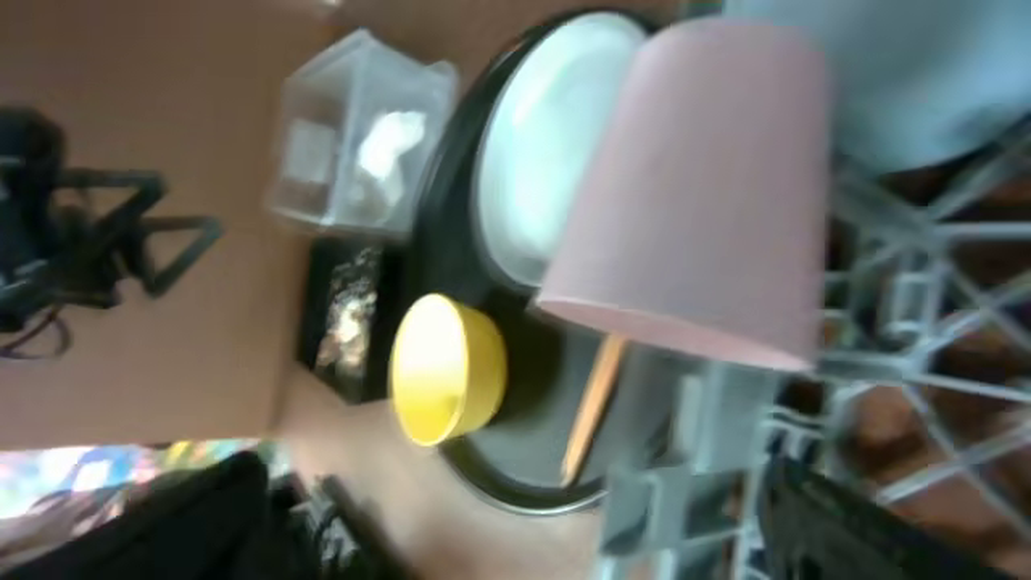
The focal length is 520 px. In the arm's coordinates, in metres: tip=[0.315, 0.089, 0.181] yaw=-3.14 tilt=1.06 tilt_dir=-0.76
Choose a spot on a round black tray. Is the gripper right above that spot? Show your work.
Round black tray: at (506, 458)
Going straight down, the gripper lands at: (884, 438)
Offset right in the image ≈ -0.254 m
Offset up in the image ≈ -0.029 m
Image right, in the arm's axes = (cos(yaw), sin(yaw)) = (cos(-3.14), sin(-3.14)) = (-1.000, -0.002)
Image up, in the arm's axes = (-sin(yaw), cos(yaw)) = (0.002, -1.000)
Move = offset right × image right + offset up × image up = -0.254 × (-1.000, -0.002) + (-0.029) × (0.002, -1.000) = (0.254, 0.030) m
Target = tip + move = (0.315, 0.089) + (0.254, 0.030) = (0.569, 0.119) m
Length of the move = √(0.254² + 0.030²) = 0.256 m
Lined up (within 0.02 m)? 0.256 ≥ 0.02, so no
